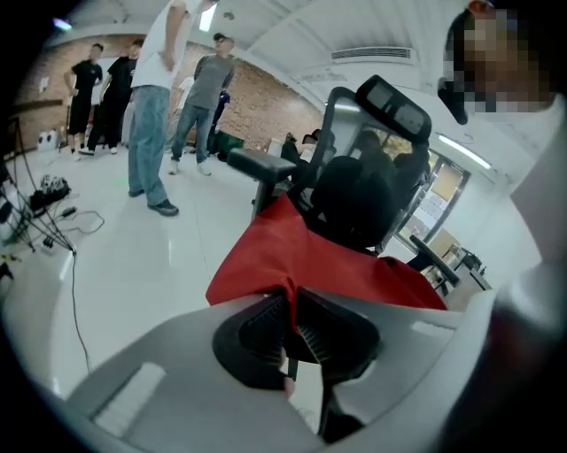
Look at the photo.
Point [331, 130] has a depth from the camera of 41 cm.
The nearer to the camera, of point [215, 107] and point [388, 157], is point [388, 157].
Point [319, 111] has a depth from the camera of 353 cm.
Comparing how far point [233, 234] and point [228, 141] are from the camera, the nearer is point [233, 234].
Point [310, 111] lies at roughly 339 cm from the camera.
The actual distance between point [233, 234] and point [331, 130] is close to 86 cm.
